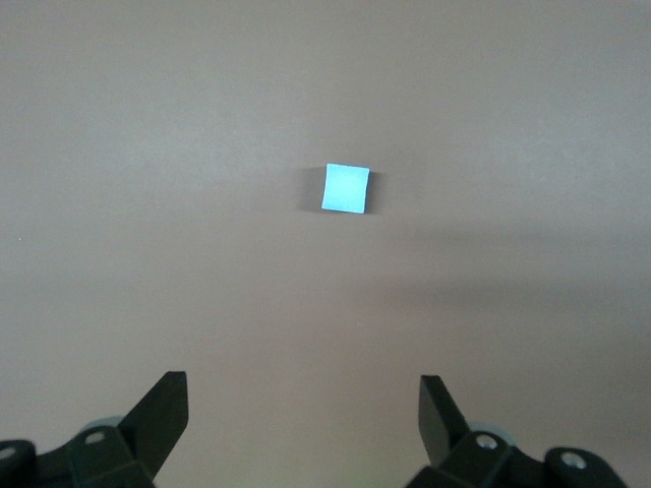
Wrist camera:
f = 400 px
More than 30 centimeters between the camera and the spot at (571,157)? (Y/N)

Y

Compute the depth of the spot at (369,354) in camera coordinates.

63.1 centimeters, roughly.

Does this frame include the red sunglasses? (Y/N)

N

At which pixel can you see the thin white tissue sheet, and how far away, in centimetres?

No thin white tissue sheet in view, so I can't say.

